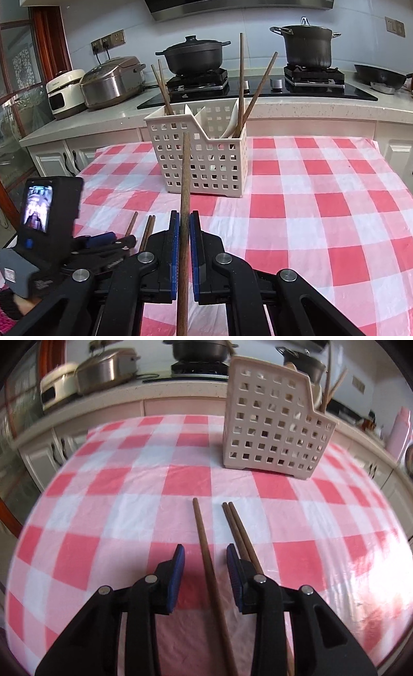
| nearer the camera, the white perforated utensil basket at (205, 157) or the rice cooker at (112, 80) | the white perforated utensil basket |
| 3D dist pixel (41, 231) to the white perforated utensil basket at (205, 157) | 244 millimetres |
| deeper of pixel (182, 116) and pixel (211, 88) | pixel (211, 88) |
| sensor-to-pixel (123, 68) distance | 804 millimetres |
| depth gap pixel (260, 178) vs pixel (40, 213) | 246 millimetres |
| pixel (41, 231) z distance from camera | 131 millimetres |
